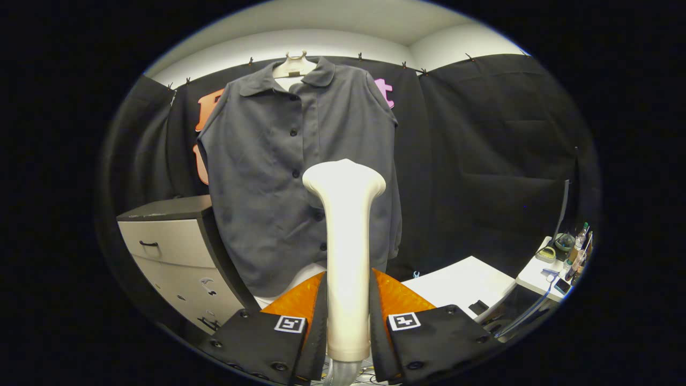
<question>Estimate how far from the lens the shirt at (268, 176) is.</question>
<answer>319 mm.</answer>
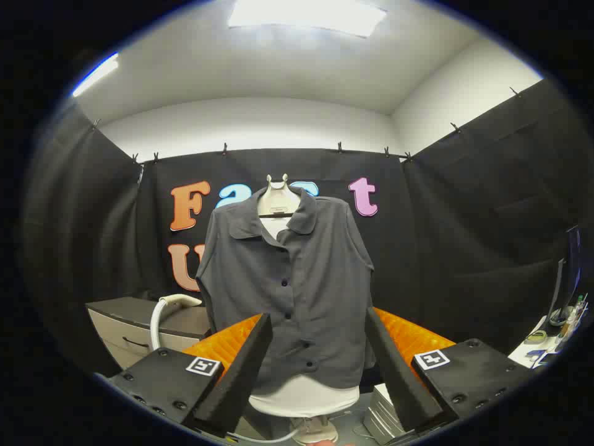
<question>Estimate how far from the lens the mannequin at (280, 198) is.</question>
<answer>573 mm.</answer>
